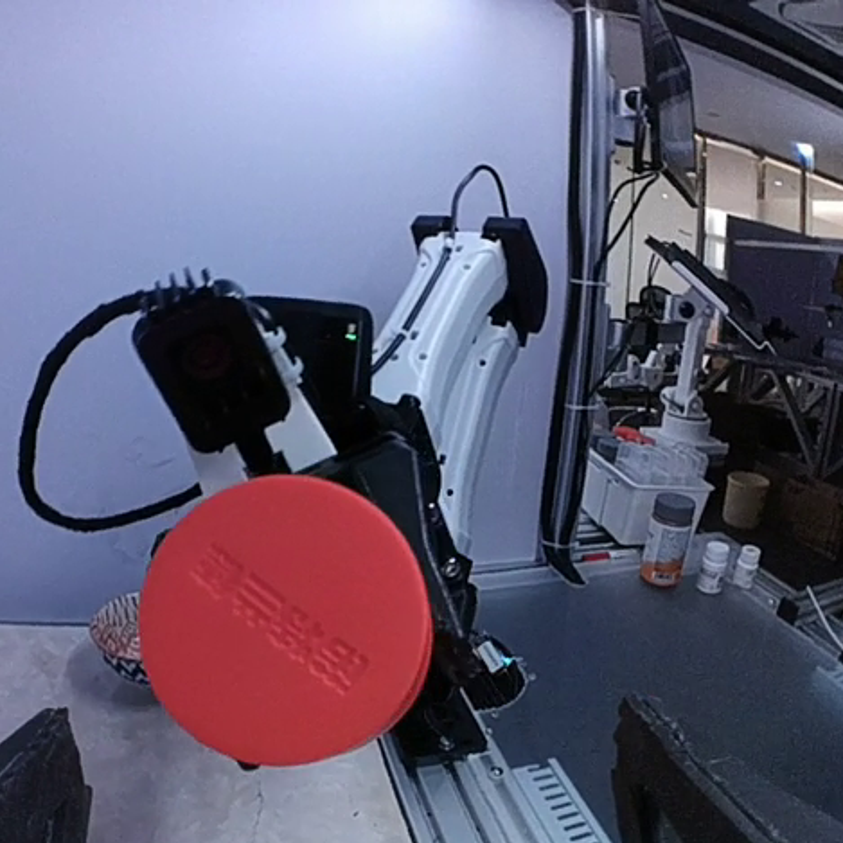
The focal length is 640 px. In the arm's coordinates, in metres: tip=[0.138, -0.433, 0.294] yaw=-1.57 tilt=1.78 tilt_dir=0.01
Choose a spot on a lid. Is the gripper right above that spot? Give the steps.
Lid: at (288, 628)
Where the gripper would land: (348, 746)
Offset right in the image ≈ -0.010 m
Offset up in the image ≈ 0.010 m
Image right, in the arm's axes = (cos(yaw), sin(yaw)) = (cos(-1.57), sin(-1.57)) = (0.001, -1.000)
Image up, in the arm's axes = (-sin(yaw), cos(yaw)) = (1.000, 0.001)
Move = offset right × image right + offset up × image up = -0.010 × (0.001, -1.000) + 0.010 × (1.000, 0.001) = (0.010, 0.010) m
Target = tip + move = (0.138, -0.433) + (0.010, 0.010) = (0.148, -0.423) m
Length of the move = √(0.010² + 0.010²) = 0.014 m
Lined up (within 0.02 m)? 0.014 < 0.02, so yes
